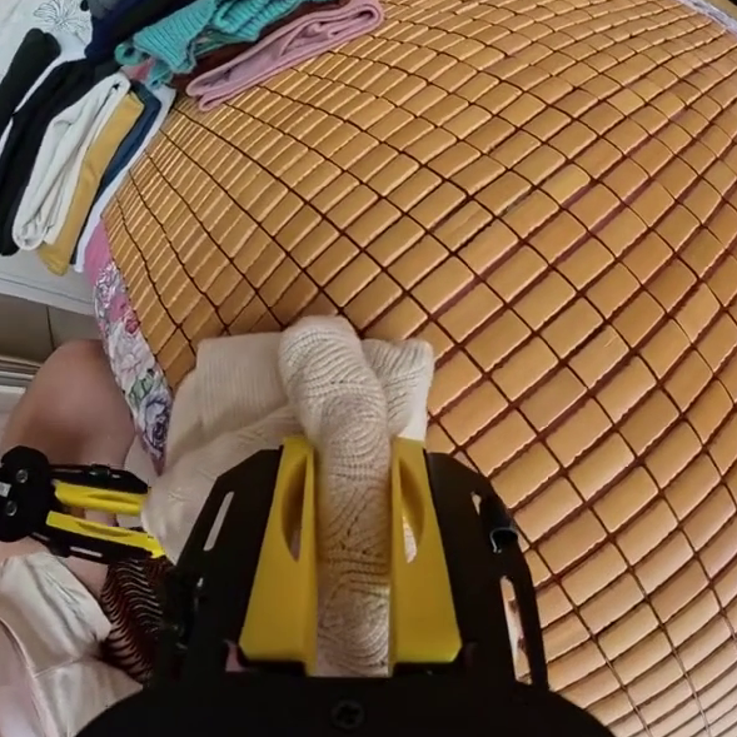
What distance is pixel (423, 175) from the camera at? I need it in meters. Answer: It's 0.231 meters away.
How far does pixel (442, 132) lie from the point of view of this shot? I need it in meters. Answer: Depth: 0.235 meters.
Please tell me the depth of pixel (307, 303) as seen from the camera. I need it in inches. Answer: 9.5 inches.
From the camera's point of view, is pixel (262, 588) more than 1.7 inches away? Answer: Yes
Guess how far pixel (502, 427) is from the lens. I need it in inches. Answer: The depth is 7.1 inches.
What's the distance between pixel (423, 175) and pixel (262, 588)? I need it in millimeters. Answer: It's about 256 millimeters.
